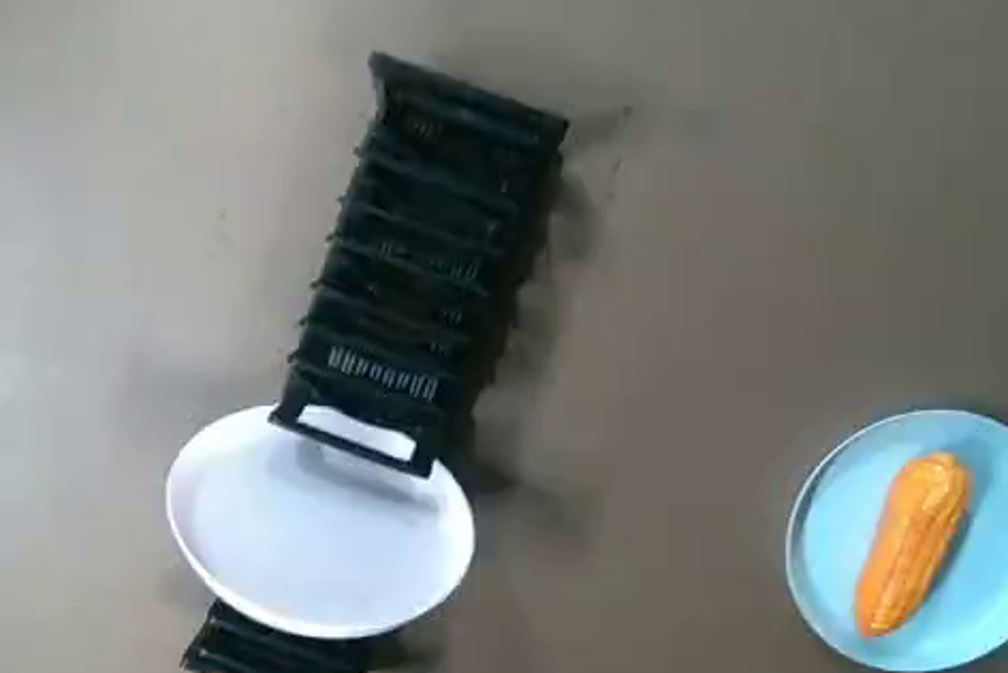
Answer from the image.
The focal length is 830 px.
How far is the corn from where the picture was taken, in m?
0.538m

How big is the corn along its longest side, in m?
0.131m

